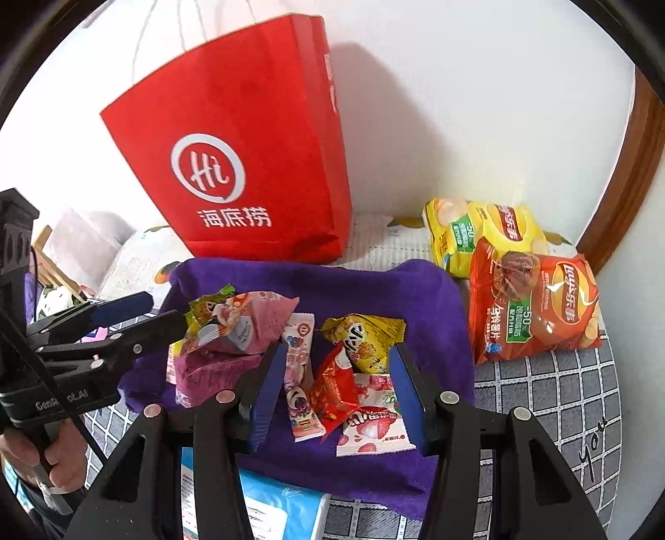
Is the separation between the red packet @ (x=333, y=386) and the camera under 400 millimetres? yes
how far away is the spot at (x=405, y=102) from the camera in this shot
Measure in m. about 0.234 metres
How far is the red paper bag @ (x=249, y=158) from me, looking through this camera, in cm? about 18.8 centimetres
